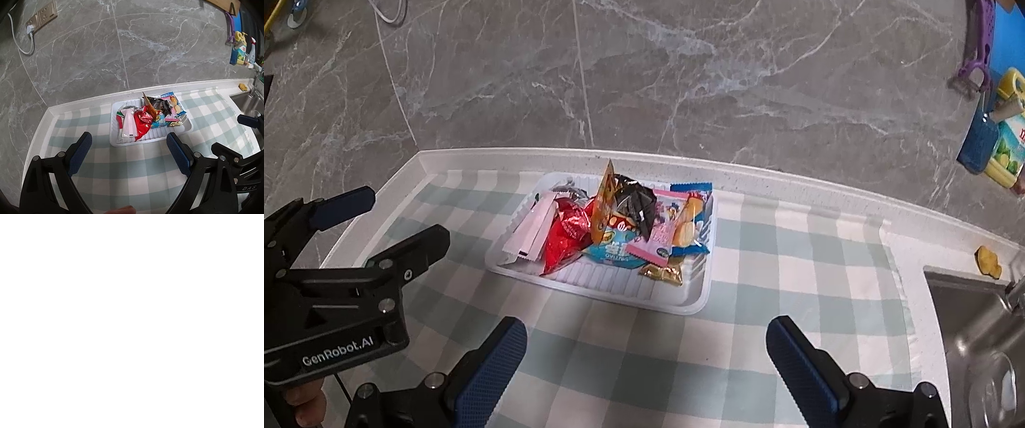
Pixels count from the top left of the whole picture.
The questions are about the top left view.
Using depth, how far is the surface at (207, 138) from the green-and-white checked cloth located at (132, 174), in centimetres?
The surface at (207, 138) and the green-and-white checked cloth located at (132, 174) are 27.9cm apart.
Compute the norm of the vector from the white ribbed tray located at (158, 134) to the surface at (201, 121). [centimetres]
The surface at (201, 121) lies at a distance from the white ribbed tray located at (158, 134) of about 18.2cm.
From the camera's viewpoint, is the white ribbed tray located at (158, 134) closer in than the green-and-white checked cloth located at (132, 174)?
no
